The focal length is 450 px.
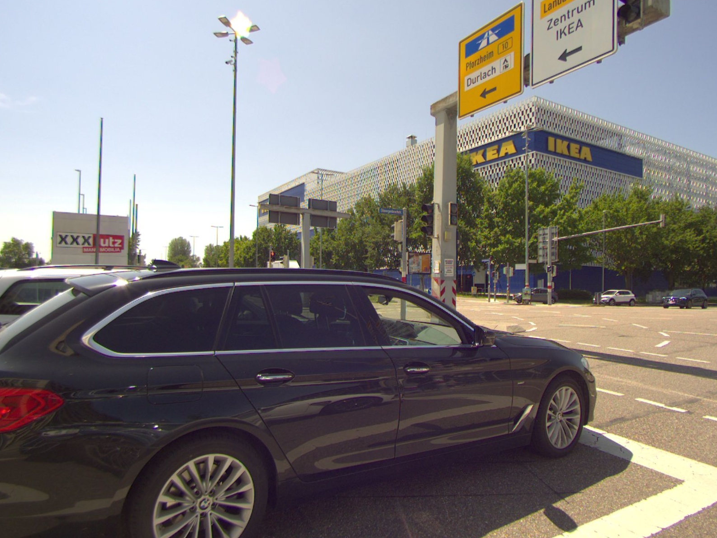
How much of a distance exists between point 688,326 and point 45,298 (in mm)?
17038

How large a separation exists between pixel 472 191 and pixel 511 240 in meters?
14.1

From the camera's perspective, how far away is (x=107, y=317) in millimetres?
2189

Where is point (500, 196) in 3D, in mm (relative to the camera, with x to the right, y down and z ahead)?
(16343, -8016, 52403)

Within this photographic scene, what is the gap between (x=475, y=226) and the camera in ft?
193

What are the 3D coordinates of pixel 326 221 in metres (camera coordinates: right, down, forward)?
(-2.15, -3.04, 29.54)

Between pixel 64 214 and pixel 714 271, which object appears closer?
pixel 64 214

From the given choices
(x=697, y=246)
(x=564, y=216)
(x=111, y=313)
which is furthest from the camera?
(x=697, y=246)

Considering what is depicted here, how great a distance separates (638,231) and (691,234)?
24.8 ft

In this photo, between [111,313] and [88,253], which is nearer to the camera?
[111,313]

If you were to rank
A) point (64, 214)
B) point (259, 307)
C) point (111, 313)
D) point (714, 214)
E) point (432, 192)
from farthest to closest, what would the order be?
point (714, 214), point (64, 214), point (432, 192), point (259, 307), point (111, 313)

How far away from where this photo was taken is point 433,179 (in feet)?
38.1

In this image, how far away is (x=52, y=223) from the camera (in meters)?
31.1

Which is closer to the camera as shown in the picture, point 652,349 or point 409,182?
point 652,349

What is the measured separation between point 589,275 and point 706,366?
76.9 metres

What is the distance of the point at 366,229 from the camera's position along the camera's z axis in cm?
7617

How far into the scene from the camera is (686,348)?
967cm

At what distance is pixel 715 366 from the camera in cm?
774

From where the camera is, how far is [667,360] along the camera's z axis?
317 inches

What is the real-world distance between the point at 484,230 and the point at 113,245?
130ft

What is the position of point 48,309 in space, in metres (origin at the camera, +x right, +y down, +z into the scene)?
(-1.54, 0.19, 2.14)

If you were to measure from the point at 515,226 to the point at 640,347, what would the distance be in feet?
146

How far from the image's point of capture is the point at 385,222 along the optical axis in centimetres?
7670
